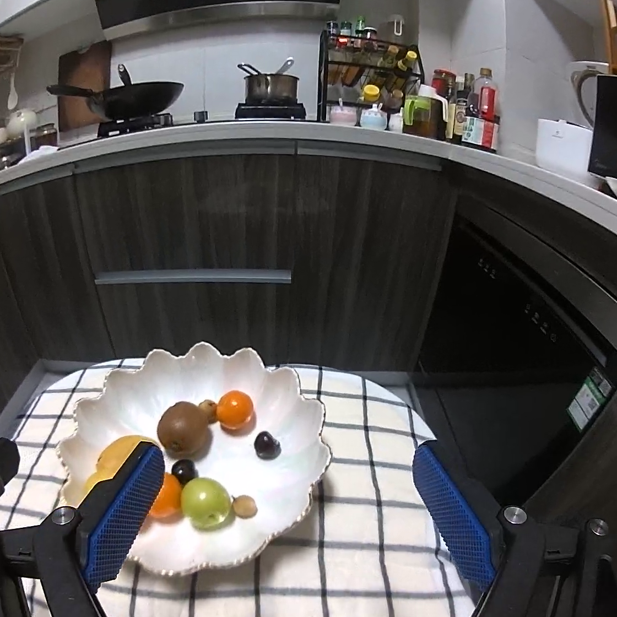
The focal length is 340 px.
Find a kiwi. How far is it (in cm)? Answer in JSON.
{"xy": [183, 428], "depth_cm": 34.2}
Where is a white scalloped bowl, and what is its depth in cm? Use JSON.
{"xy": [134, 398], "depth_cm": 39.5}
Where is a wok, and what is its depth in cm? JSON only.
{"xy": [131, 99], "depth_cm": 71.7}
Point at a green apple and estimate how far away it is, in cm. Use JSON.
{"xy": [204, 498], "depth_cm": 28.2}
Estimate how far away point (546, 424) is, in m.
0.411
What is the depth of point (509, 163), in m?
0.432
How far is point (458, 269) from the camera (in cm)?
73.4
